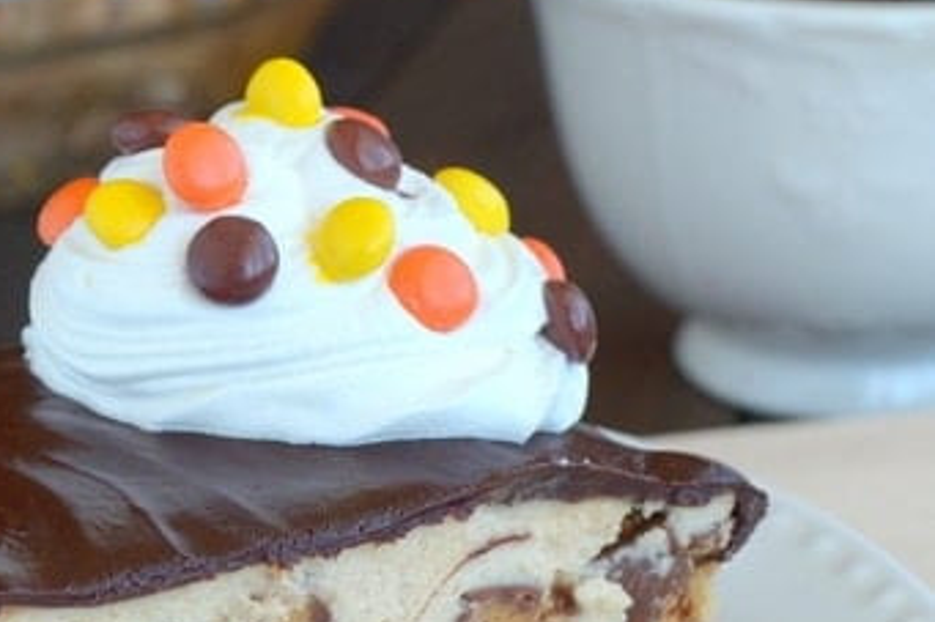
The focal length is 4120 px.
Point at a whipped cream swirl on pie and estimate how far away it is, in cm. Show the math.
Position in the image: (300, 283)
Edges: (42, 234), (590, 332)
Apparent size = sqrt((590 - 42)**2 + (332 - 234)**2) = 557 px
True size ~ 6.8 cm
Distance = focal length * true size / apparent size = 4120 * 6.8 / 557 = 50.3 cm
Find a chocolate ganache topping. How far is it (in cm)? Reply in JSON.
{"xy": [168, 505], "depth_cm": 48.1}
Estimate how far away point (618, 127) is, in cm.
61.5
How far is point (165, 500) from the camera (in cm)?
48.2
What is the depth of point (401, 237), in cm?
51.3
